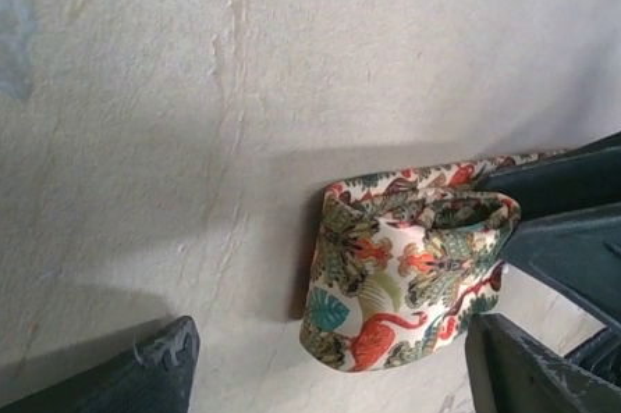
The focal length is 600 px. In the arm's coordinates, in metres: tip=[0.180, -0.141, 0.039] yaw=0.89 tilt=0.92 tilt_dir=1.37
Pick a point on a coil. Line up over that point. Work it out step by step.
Coil: pixel (403, 285)
Spot straight below the gripper: (253, 280)
Offset right in the image ~ 0.023 m
Offset up in the image ~ 0.002 m
Image right, in the arm's axes = (cos(yaw), sin(yaw)) = (cos(0.89), sin(0.89)) = (0.629, 0.777)
Image up, in the arm's axes = (-sin(yaw), cos(yaw)) = (-0.777, 0.629)
Move = offset right * image right + offset up * image up = 0.023 * (0.629, 0.777) + 0.002 * (-0.777, 0.629) = (0.013, 0.019) m
New position = tip + move = (0.180, -0.141) + (0.013, 0.019) = (0.193, -0.122) m
Length of the move = sqrt(0.013**2 + 0.019**2) = 0.023 m
Lined up to begin with (within 0.02 m)? 0.023 >= 0.02, so no
